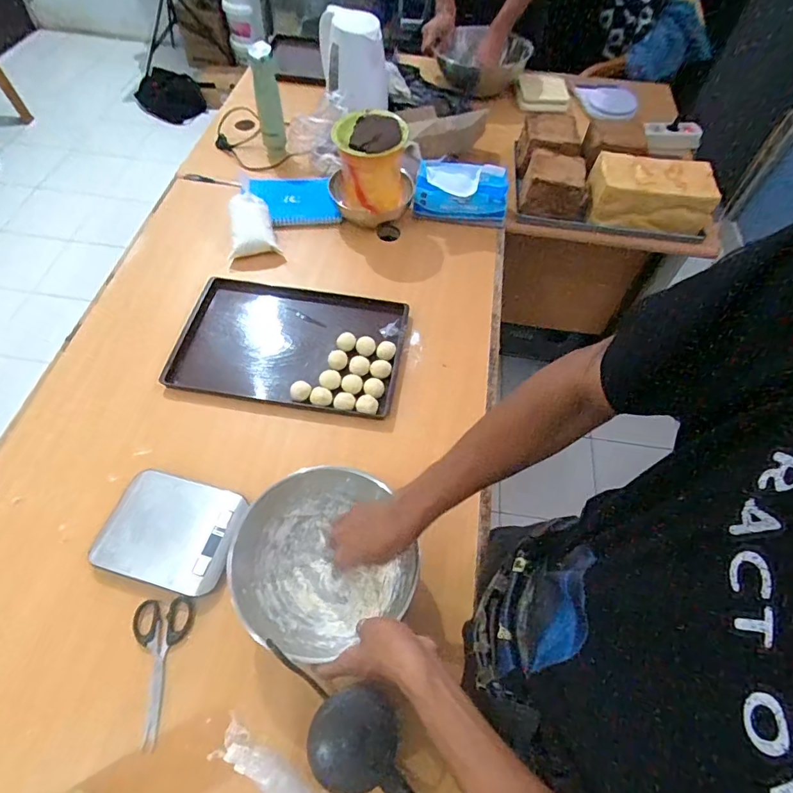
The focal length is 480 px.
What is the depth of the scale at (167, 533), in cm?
64.9
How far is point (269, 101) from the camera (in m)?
1.028
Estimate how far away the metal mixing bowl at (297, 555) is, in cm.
59.8
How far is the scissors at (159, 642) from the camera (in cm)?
57.0
